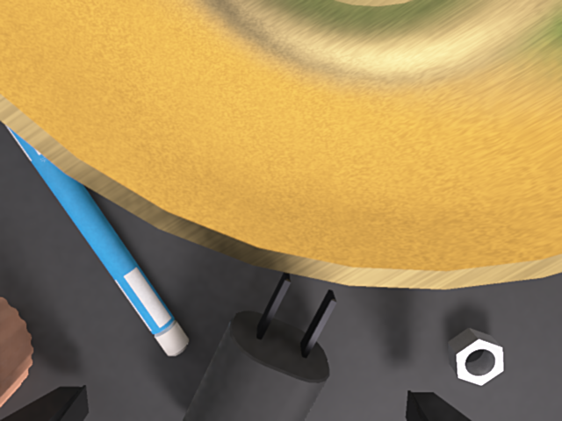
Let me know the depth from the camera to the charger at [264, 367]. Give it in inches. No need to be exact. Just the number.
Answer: 4
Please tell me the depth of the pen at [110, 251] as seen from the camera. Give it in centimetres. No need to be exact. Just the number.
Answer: 11
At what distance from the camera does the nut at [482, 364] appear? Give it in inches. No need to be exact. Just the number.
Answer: 5
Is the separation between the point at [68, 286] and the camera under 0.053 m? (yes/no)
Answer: no
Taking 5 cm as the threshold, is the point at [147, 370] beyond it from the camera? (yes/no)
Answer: yes
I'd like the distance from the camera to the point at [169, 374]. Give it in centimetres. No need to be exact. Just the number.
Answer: 13
